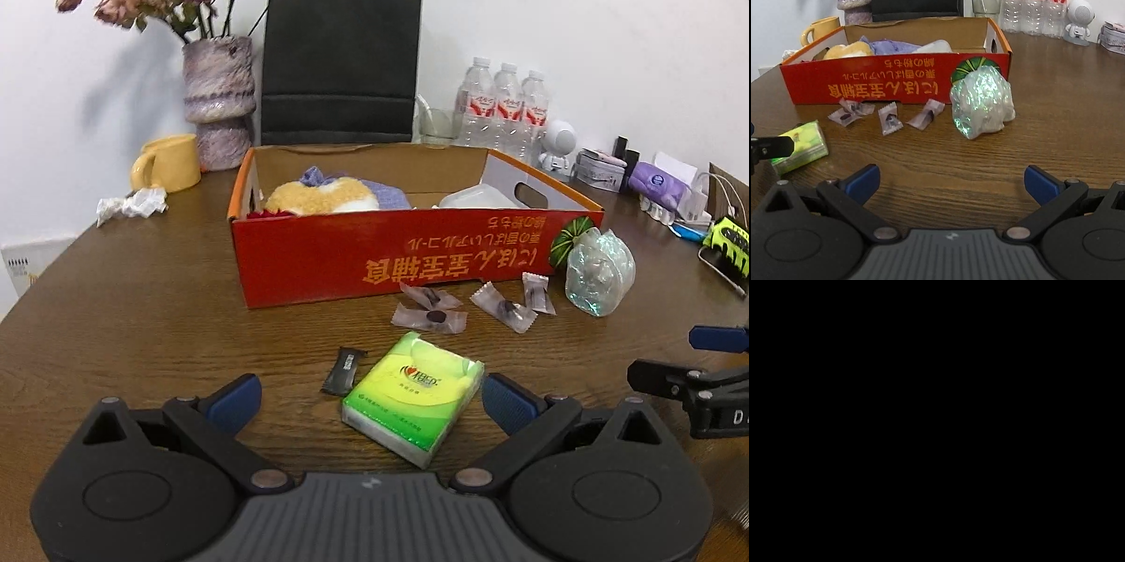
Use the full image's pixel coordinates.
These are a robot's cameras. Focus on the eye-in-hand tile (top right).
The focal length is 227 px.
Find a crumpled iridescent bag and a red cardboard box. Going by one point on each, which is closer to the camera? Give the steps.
Crumpled iridescent bag: pixel (981, 102), depth ~ 20.7 cm
Red cardboard box: pixel (867, 83), depth ~ 27.5 cm
Comparison: 20.7 < 27.5
Closer: crumpled iridescent bag
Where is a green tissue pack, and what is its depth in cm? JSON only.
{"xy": [803, 147], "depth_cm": 19.3}
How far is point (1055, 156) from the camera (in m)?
0.212
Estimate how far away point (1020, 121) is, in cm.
26.1
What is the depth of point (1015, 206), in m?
0.166
